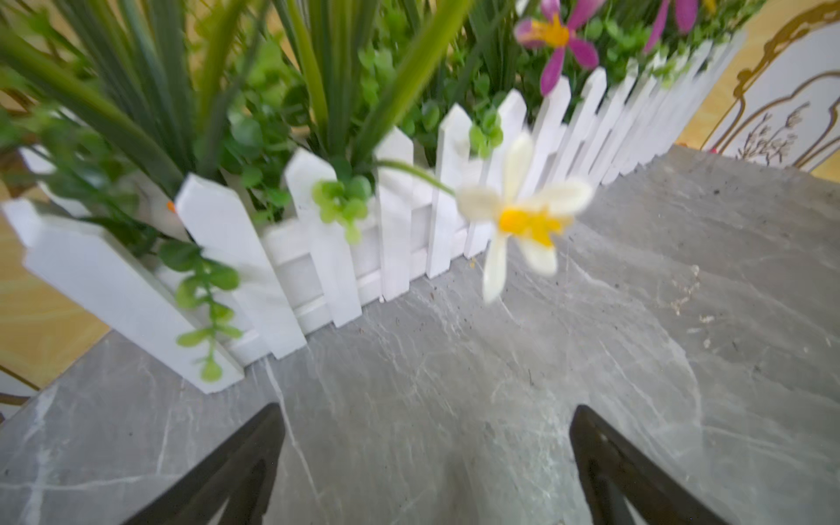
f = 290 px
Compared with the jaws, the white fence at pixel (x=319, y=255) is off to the left.
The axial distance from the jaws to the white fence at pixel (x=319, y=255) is 6.7 cm.
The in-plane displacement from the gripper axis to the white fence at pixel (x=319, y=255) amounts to 5.1 cm to the left and 2.3 cm up.
